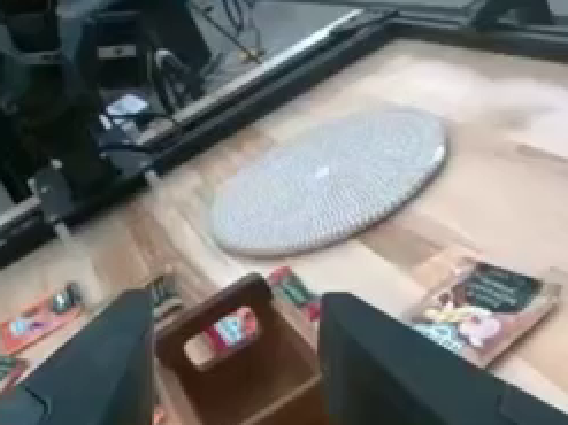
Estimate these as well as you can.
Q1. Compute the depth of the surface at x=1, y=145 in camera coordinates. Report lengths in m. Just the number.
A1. 1.059

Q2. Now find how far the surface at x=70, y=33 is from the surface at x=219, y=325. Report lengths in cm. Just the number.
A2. 27.7

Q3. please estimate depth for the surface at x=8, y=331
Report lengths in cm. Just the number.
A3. 61.0

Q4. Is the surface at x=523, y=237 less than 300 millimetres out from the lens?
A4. No

